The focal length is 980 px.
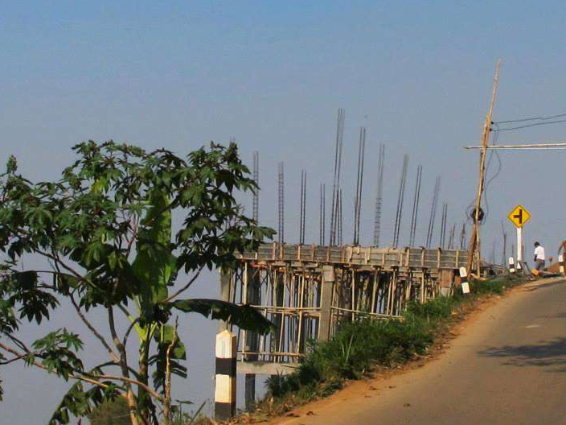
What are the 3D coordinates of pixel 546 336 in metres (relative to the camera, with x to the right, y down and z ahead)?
(4.10, 1.94, 15.20)

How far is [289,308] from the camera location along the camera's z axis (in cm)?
3060

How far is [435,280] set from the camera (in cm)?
3263

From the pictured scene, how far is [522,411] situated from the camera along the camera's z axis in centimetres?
967

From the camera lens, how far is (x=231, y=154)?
9.98 metres

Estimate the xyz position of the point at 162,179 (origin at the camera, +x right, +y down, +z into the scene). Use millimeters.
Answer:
(-1209, -334, 9851)

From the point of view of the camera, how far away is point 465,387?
11.0 metres

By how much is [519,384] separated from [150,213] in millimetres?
4625

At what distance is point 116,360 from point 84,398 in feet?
1.70

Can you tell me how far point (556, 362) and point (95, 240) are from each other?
21.7 ft

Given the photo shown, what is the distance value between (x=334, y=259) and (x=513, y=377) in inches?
801

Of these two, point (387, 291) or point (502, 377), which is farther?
point (387, 291)

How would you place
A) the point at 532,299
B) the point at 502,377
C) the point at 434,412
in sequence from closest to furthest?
1. the point at 434,412
2. the point at 502,377
3. the point at 532,299

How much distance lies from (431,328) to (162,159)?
7047 millimetres

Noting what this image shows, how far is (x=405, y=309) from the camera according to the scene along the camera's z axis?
56.8 feet

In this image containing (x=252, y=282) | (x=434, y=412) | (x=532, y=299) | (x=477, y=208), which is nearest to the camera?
(x=434, y=412)

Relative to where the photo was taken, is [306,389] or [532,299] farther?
[532,299]

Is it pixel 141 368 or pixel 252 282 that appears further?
pixel 252 282

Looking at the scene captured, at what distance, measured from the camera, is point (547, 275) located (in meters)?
34.0

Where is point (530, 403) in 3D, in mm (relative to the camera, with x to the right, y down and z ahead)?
(2554, 1973, 10084)

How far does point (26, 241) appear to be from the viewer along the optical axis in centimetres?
954

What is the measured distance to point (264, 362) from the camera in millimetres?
29208

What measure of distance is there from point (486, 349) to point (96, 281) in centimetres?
624
